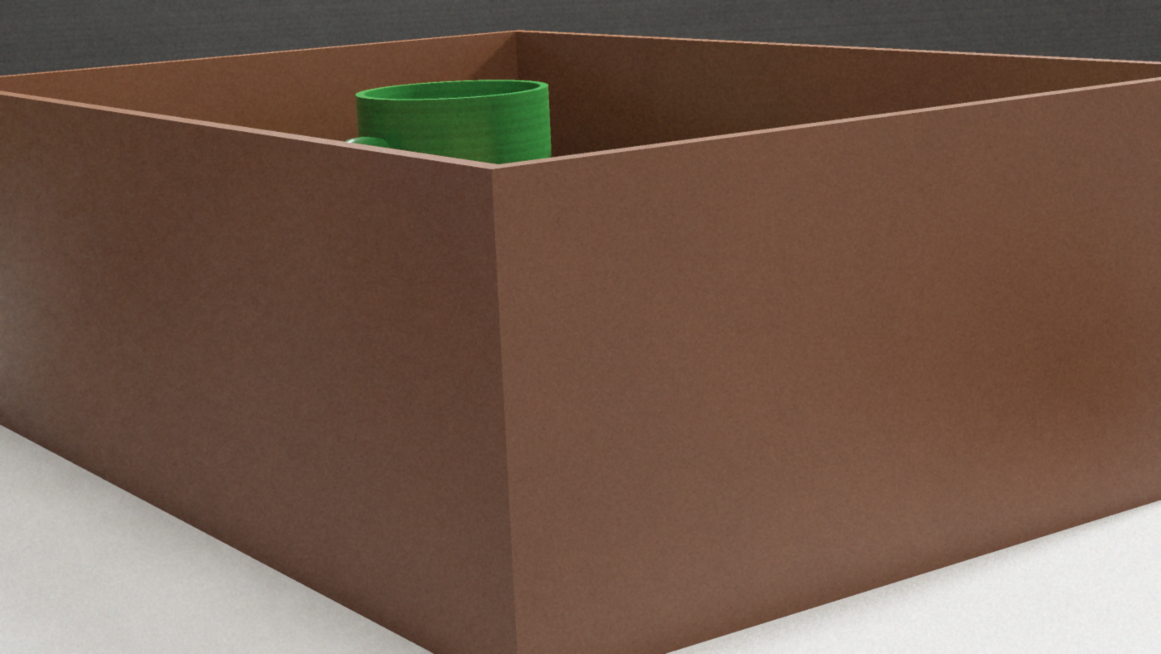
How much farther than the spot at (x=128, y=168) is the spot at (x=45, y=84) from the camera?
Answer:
164 mm
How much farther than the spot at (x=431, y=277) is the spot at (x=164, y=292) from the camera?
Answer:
126 mm
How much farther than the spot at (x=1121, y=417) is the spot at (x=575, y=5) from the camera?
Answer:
588 mm
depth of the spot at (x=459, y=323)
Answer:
452 mm
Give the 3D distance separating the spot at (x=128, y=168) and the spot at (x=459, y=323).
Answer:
182 mm
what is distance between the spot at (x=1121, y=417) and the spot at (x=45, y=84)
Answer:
417 mm
